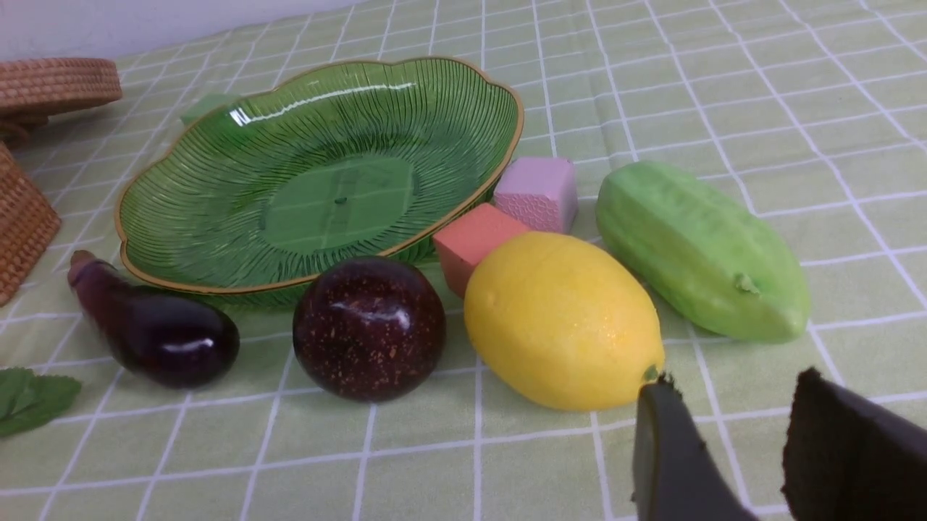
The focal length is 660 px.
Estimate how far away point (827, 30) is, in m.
0.498
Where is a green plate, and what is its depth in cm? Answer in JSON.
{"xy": [320, 174], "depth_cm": 47.2}
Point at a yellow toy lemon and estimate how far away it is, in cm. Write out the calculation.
Position in the image: (561, 320)
Edges: (509, 385), (618, 262)
Apparent size = sqrt((618 - 509)^2 + (385 - 262)^2) = 164 px
True size ≈ 6.8 cm
Depth = focal length * true size / apparent size = 660 * 6.8 / 164 = 27.4 cm
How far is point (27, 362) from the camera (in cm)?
37.6
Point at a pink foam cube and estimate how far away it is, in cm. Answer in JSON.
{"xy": [536, 189], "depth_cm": 35.0}
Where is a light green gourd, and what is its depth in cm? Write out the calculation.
Position in the image: (703, 250)
Edges: (670, 304), (738, 204)
Apparent size = sqrt((738 - 670)^2 + (304 - 204)^2) = 121 px
True size ≈ 5.4 cm
Depth = focal length * true size / apparent size = 660 * 5.4 / 121 = 29.5 cm
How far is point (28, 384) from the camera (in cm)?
33.6
